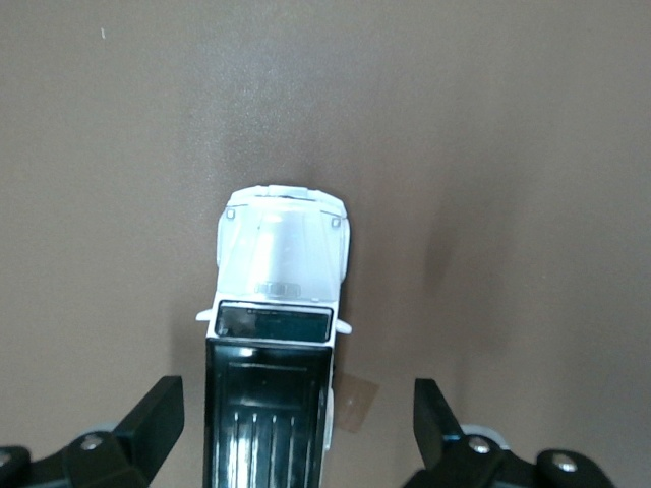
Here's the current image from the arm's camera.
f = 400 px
whats closer to the camera the jeep located at (280,275) or point (87,245)
Tell me briefly.
=> Pretty sure it's the jeep located at (280,275).
Depth-wise, point (21,220) or point (237,310): which comes first? Tell me briefly.
=> Point (237,310) is in front.
Give me the depth of point (434,229). Use meters. A rough figure will do. Tell me briefly.
=> Roughly 0.18 m from the viewpoint.
Determine the distance from the jeep located at (280,275) to point (302,125). Use meters. A rough figure will do. Tell me briefly.
=> Looks like 0.07 m.
Please report the distance between the lens and point (300,116). Use meters. A rough figure will do. Tell me briefly.
=> Somewhere near 0.17 m.
Give me the direct distance from point (237,310) to point (300,116). Use meters. A rough figure will do. Tell me briefly.
=> I get 0.09 m.
Checking: how far is point (21,220) from point (87,245) (meters)? A rough figure will do. Tell me briefly.
=> I get 0.03 m.
